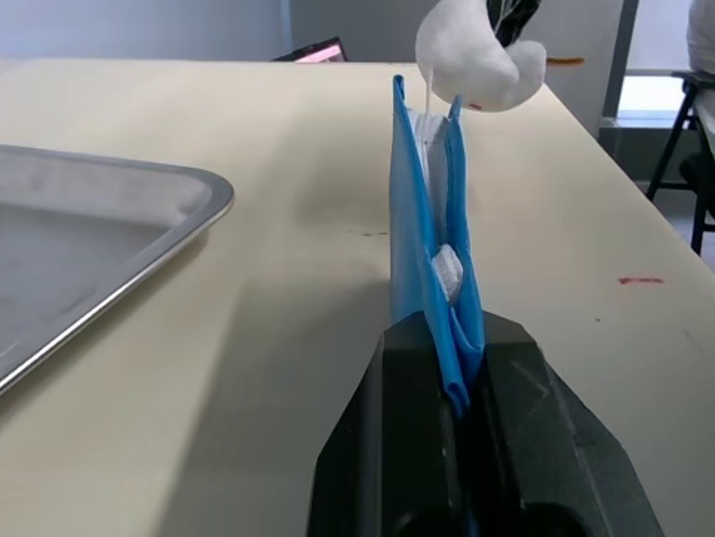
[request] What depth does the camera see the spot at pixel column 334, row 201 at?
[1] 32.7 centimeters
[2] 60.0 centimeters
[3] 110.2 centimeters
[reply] 1
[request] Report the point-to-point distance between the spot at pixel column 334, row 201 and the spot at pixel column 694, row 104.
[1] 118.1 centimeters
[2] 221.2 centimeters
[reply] 1
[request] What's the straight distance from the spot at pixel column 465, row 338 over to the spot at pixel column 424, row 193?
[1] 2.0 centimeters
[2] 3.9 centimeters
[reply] 2
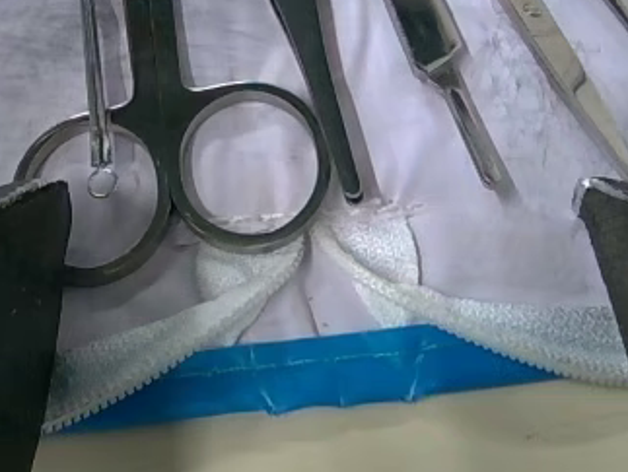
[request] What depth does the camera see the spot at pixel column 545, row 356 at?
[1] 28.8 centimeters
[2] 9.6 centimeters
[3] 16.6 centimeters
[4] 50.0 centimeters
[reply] 2
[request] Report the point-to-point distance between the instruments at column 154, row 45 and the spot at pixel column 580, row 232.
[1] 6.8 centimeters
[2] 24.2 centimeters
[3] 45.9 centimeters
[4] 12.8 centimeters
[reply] 1
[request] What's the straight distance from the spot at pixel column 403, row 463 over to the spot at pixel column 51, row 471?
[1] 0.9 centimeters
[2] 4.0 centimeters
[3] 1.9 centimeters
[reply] 2
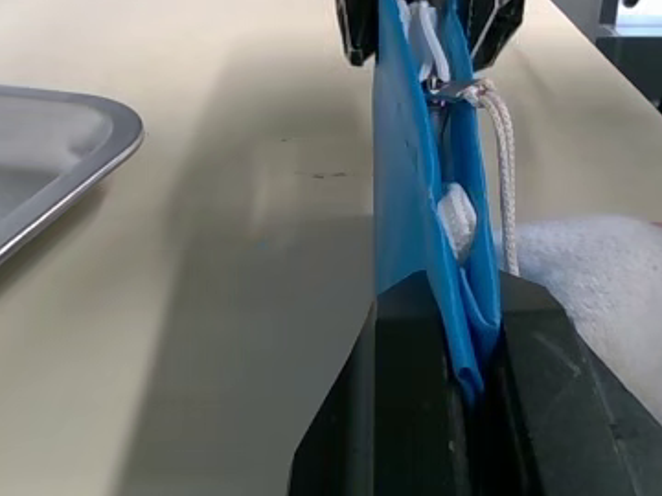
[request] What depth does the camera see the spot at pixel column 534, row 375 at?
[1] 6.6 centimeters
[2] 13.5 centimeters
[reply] 1
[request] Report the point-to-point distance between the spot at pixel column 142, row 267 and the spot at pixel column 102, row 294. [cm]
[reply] 1.7 centimeters
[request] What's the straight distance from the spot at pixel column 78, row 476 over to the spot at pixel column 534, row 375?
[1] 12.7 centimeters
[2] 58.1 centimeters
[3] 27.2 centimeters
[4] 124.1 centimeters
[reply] 1
